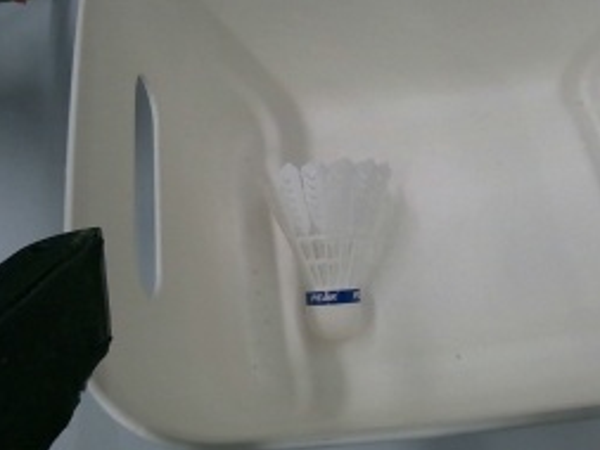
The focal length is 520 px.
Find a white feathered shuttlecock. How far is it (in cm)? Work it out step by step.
Location: (335, 242)
Edge pixels: (332, 164), (332, 337)
Apparent size = 337 - 164 = 173 px
Real size: about 8.3 cm
Distance = focal length * real size / apparent size = 520 * 8.3 / 173 = 24.9 cm
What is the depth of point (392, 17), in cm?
25.7
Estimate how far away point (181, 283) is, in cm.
19.0
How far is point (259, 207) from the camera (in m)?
0.270
